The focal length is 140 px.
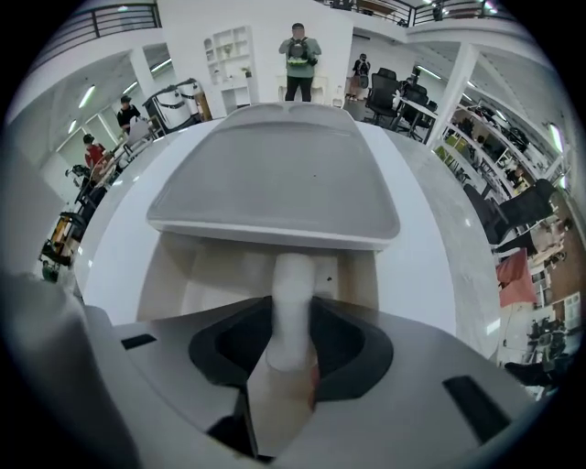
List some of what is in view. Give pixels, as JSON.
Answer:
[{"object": "person", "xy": [300, 51]}]

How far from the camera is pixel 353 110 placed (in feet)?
8.954
